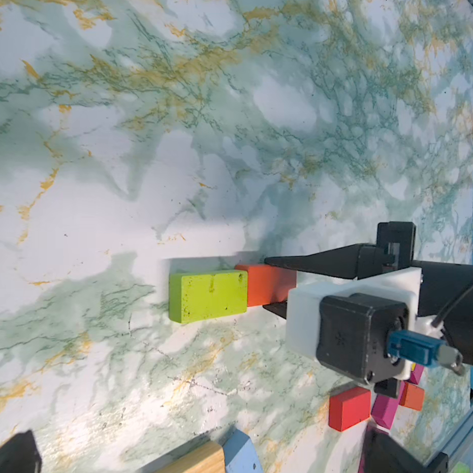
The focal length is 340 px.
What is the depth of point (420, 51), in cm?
47.0
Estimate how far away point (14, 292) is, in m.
0.174
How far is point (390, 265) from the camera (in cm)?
20.9
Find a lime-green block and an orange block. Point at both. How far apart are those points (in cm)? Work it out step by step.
Lime-green block: at (206, 294), depth ≈ 23.2 cm
Orange block: at (270, 280), depth ≈ 27.1 cm
Offset across the image ≈ 5.3 cm
Depth offset = 27.1 − 23.2 = 3.9 cm
Distance = √(offset across the image² + depth offset²) = √(5.3² + 3.9²) = 6.6 cm
